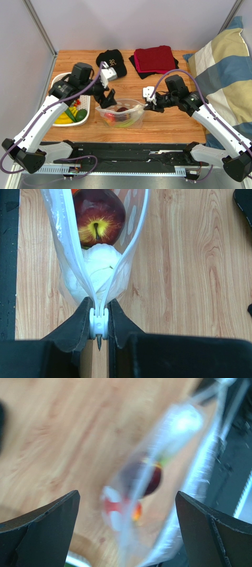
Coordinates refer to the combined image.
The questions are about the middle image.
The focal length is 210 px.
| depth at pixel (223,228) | 44cm |
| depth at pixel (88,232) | 18cm |
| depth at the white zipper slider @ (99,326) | 11cm |
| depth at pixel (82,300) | 14cm |
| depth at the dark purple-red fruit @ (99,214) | 17cm |
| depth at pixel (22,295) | 33cm |
